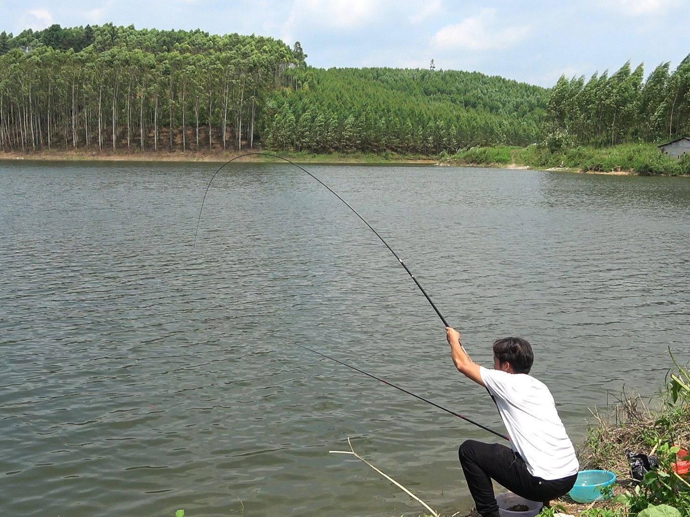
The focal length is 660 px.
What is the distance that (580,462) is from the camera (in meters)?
6.88

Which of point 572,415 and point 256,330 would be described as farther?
point 256,330

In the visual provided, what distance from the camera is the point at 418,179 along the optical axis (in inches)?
2441

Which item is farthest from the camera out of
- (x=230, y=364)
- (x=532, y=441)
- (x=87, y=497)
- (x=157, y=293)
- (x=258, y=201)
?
(x=258, y=201)

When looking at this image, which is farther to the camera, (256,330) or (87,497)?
(256,330)

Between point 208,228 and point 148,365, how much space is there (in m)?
15.7

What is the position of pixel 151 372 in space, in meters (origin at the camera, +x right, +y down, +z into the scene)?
(-2.90, 1.71, 9.89)

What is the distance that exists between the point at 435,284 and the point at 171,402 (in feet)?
29.2

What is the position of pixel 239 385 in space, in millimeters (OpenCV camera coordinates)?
(-1525, 1830, 9510)

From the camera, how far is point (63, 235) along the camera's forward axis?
22499 mm

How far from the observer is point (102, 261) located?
18.1 metres

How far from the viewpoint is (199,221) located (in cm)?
2607

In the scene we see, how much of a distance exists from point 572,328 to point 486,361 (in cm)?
278

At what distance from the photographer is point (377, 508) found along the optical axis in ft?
21.2

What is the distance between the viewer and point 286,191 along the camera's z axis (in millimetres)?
44694

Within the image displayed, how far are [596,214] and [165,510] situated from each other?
2996 centimetres

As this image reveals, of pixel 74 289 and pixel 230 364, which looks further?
pixel 74 289

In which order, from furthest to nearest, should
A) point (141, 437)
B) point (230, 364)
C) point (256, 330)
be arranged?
1. point (256, 330)
2. point (230, 364)
3. point (141, 437)

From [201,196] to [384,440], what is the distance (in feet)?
108

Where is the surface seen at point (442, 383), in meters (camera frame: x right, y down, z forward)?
(1.43, 1.83, 9.62)

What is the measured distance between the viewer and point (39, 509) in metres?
6.44

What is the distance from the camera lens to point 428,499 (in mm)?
6581

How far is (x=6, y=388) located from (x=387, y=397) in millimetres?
5299
